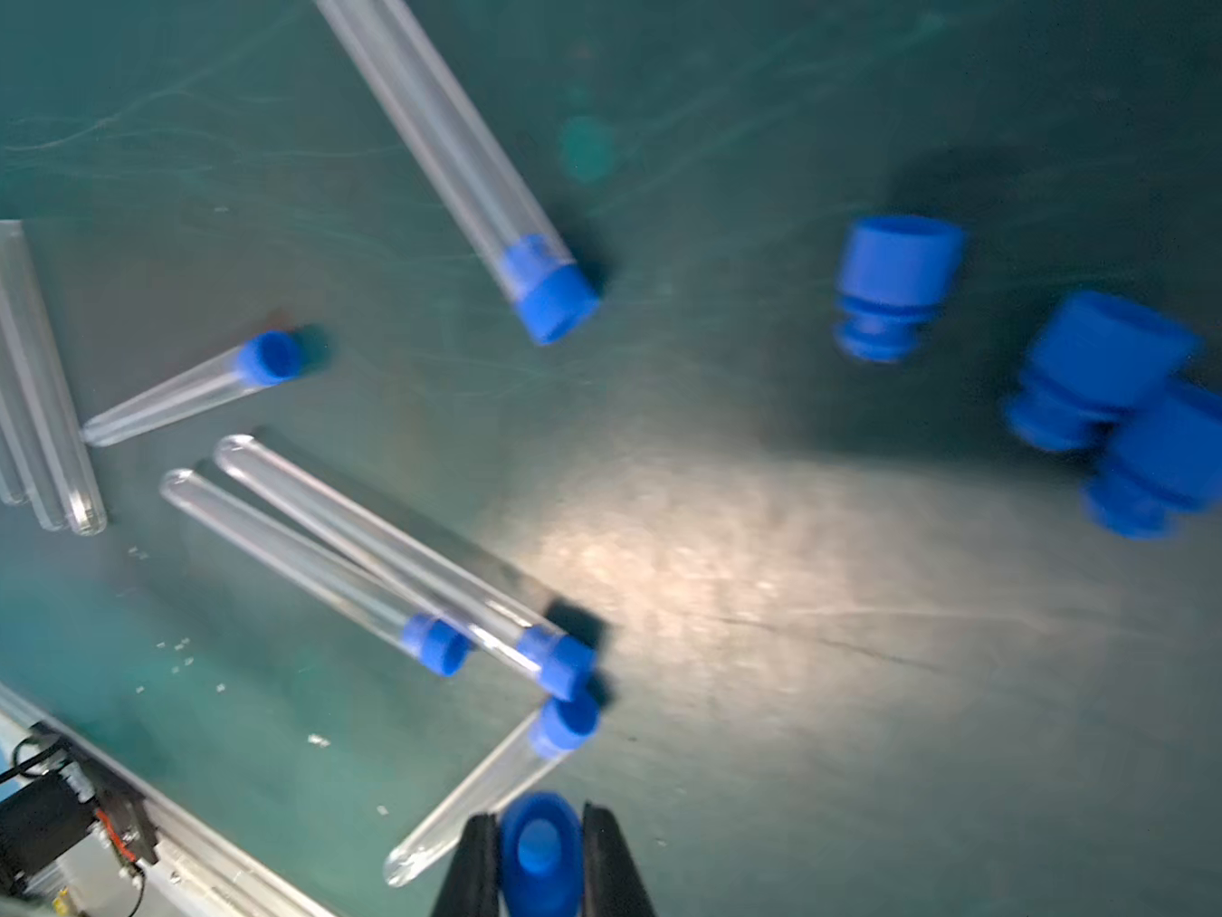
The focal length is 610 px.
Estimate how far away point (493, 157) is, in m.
0.142
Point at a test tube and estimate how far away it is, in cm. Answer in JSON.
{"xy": [487, 197], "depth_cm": 14.3}
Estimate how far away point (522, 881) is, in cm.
8.3
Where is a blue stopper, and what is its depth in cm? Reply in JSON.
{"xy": [903, 251], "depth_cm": 9.6}
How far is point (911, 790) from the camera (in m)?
0.139
